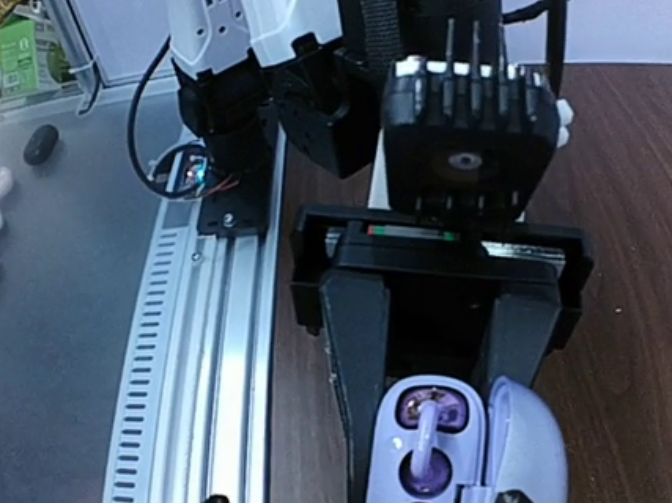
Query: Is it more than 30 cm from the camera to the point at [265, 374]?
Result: yep
